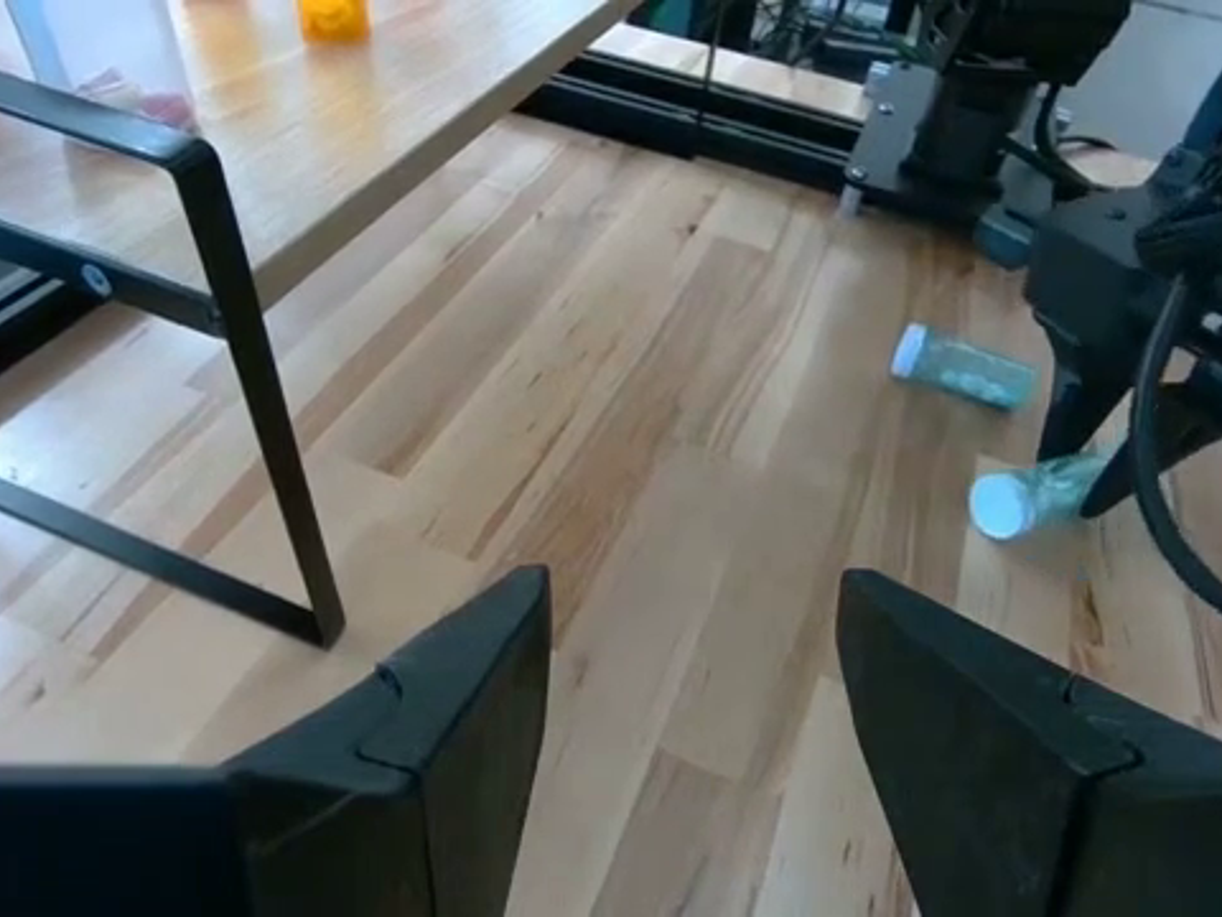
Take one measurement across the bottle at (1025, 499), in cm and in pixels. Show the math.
Real size ≈ 4.9 cm
Edges: (971, 510), (1091, 486)
Size in pixels = √((1091 - 971)² + (510 - 486)²) = 122 px
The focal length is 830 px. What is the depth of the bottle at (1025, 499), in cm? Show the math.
Depth = focal length × real size / size in pixels = 830 × 4.9 / 122 = 33.3 cm
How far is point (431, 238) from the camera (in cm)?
45.9
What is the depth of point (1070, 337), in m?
0.311
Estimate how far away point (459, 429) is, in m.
0.361
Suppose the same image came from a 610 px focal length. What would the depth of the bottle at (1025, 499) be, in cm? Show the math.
Depth = focal length × real size / size in pixels = 610 × 4.9 / 122 = 24.5 cm
